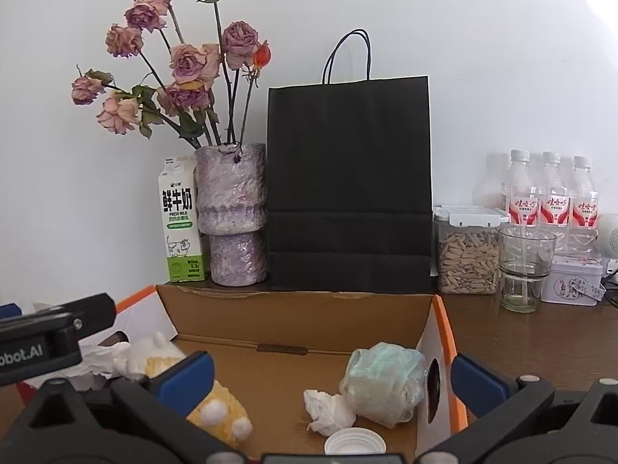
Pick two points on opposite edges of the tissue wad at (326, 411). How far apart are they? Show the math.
Real size ~ 3.2 cm
Edge pixels: (308, 415), (350, 408)
Size in pixels = sqrt((350 - 308)**2 + (415 - 408)**2) = 43 px
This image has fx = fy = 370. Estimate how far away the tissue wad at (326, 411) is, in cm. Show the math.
Depth = focal length * real size / size in pixels = 370 * 3.2 / 43 = 27.5 cm
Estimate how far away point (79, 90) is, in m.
0.480
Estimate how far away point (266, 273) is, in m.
0.659
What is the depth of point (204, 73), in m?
0.449
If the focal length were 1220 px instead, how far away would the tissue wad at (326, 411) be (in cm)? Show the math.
Depth = focal length * real size / size in pixels = 1220 * 3.2 / 43 = 90.8 cm
